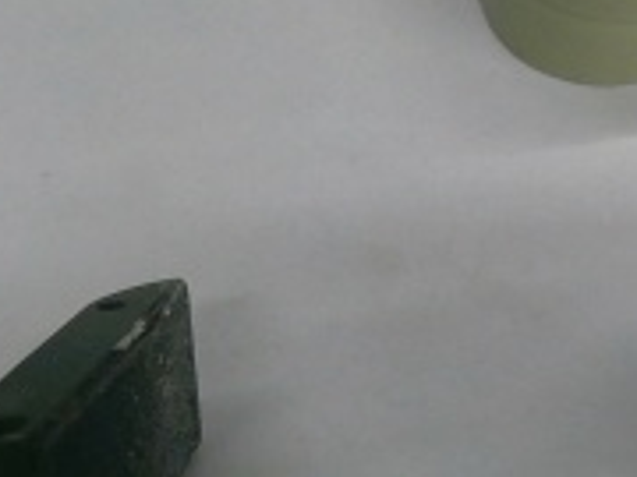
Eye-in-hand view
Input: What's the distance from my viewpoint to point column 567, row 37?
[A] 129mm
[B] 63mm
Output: A
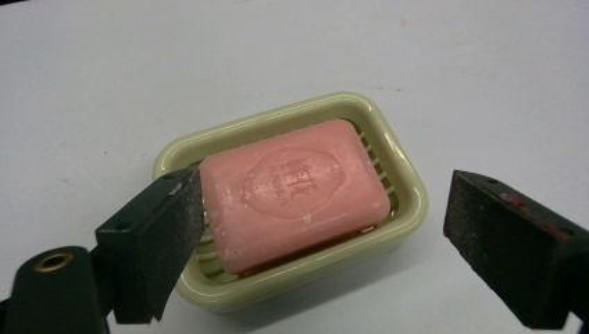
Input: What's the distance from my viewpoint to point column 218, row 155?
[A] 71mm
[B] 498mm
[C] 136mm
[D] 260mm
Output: C
